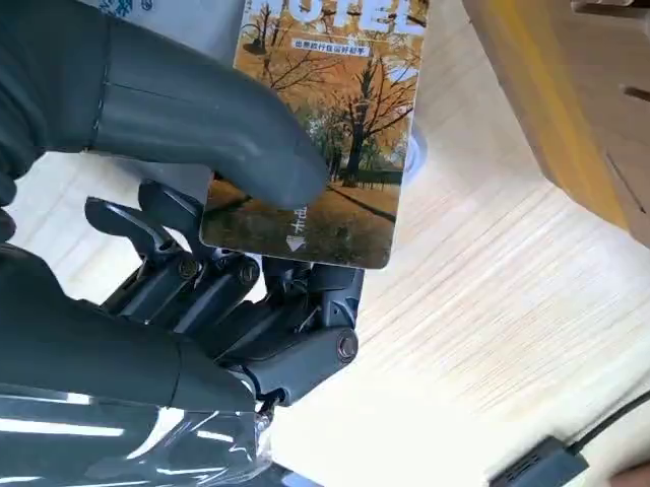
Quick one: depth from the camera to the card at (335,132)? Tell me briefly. The card at (335,132) is at a depth of 11.9 centimetres.
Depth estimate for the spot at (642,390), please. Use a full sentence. From the viewpoint of this photo, the spot at (642,390) is 35.3 centimetres away.
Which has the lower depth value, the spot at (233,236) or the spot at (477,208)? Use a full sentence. Between the spot at (477,208) and the spot at (233,236), the nearer to the camera turns out to be the spot at (233,236).
